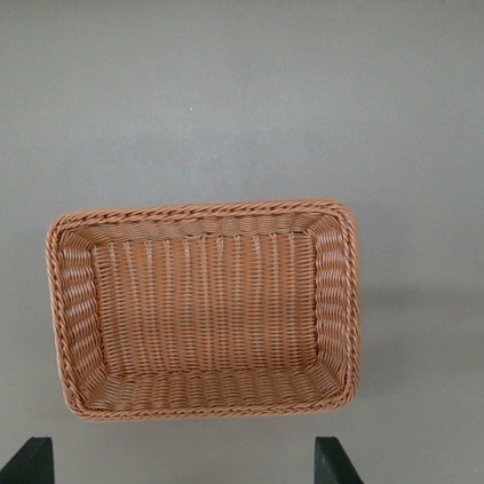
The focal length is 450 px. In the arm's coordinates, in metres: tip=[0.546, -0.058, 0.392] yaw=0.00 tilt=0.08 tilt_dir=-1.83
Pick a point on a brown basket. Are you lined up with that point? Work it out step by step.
Brown basket: at (195, 309)
Where the gripper would land: (211, 276)
Gap right in the image ≈ -0.021 m
Gap up in the image ≈ -0.041 m
Image right, in the arm's axes = (cos(yaw), sin(yaw)) = (cos(0.00), sin(0.00)) = (1.000, 0.000)
Image up, in the arm's axes = (-sin(yaw), cos(yaw)) = (0.000, 1.000)
Move = gap right × image right + gap up × image up = -0.021 × (1.000, 0.000) + (-0.041) × (0.000, 1.000) = (-0.021, -0.041) m
Target = tip + move = (0.546, -0.058) + (-0.021, -0.041) = (0.525, -0.099) m
Distance to move = √((-0.021)² + (-0.041)²) = 0.046 m
Lined up (within 0.02 m)? 0.046 ≥ 0.02, so no
